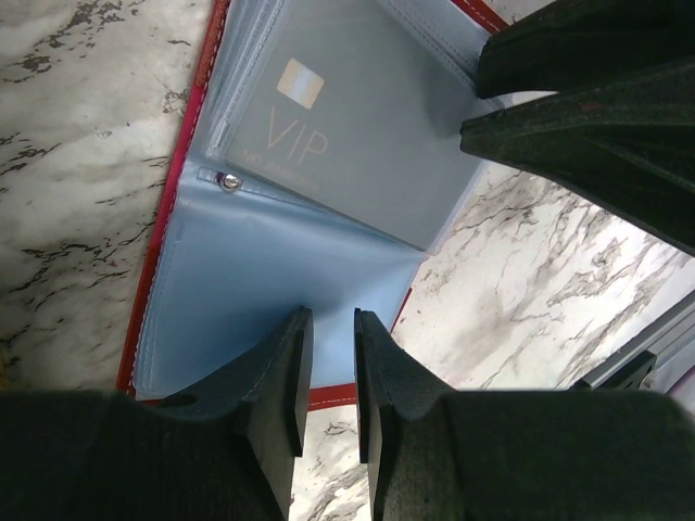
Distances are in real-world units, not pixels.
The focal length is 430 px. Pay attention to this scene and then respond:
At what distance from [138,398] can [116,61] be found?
3.65 inches

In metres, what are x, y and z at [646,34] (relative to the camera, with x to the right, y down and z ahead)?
(0.077, -0.060, 0.110)

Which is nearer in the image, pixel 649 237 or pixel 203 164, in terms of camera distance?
pixel 203 164

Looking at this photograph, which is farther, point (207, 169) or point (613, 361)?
point (613, 361)

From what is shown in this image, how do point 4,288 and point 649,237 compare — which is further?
point 649,237

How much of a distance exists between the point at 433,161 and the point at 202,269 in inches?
3.17

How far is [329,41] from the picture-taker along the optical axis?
108mm

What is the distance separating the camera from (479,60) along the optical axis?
134 mm

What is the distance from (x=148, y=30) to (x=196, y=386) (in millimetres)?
81

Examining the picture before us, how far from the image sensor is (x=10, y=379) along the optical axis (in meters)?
0.115

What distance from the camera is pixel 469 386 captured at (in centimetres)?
25.0

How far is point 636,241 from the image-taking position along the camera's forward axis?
28.6 centimetres

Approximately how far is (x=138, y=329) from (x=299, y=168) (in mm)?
68

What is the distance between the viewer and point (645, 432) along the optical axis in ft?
0.103

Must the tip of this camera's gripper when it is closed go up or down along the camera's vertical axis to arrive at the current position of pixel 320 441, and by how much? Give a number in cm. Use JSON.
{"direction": "down", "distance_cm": 6.3}

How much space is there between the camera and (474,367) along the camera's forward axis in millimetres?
244

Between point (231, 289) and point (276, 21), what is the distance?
0.074m

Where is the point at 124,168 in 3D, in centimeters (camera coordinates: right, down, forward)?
(-5.8, -2.5, 10.7)

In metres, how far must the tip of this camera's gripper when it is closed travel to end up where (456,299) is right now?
0.081

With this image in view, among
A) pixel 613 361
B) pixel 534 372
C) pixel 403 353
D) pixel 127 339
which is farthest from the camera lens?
pixel 613 361

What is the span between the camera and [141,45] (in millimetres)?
98

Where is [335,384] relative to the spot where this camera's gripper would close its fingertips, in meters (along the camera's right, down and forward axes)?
(0.000, 0.030, 0.026)

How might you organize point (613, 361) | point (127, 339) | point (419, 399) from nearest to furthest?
point (419, 399) < point (127, 339) < point (613, 361)

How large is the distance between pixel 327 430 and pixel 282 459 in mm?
101

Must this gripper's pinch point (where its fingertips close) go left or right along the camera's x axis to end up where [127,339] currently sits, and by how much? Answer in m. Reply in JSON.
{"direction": "left", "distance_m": 0.060}

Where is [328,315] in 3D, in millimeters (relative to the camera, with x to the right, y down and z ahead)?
(-8, 18, 154)

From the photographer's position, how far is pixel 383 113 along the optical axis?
0.123 m
